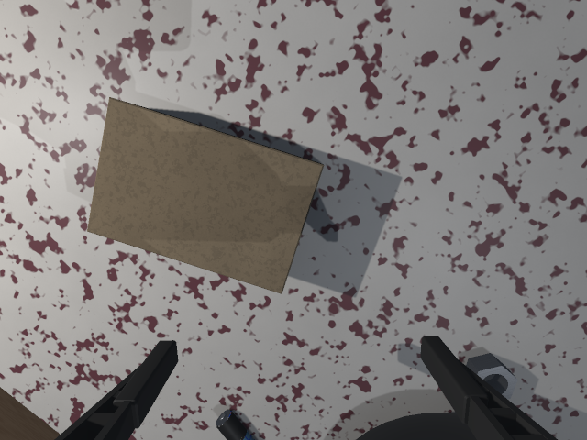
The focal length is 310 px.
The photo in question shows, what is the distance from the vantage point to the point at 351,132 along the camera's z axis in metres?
0.188

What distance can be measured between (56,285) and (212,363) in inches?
5.03

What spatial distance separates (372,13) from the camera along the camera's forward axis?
0.572ft

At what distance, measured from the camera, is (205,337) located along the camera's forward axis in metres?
0.224

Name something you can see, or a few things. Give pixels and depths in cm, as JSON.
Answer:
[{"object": "box", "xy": [201, 195], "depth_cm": 16.5}, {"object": "nut", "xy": [493, 366], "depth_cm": 19.8}]

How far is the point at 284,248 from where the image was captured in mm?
168

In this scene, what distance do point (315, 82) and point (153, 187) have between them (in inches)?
4.41

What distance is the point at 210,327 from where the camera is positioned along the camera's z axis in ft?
0.728

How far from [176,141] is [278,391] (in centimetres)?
18.9

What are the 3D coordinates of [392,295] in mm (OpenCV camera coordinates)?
(67, 51, 207)

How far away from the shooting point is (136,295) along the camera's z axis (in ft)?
0.725

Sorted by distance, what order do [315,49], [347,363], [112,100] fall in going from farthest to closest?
1. [347,363]
2. [315,49]
3. [112,100]

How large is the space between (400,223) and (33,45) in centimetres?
25.7

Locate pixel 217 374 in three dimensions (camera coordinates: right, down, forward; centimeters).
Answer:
(-5.7, 11.6, 22.9)

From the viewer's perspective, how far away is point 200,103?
19.1 cm

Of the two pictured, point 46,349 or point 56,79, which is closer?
point 56,79

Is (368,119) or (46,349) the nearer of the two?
(368,119)

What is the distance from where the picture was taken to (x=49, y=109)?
0.199 m
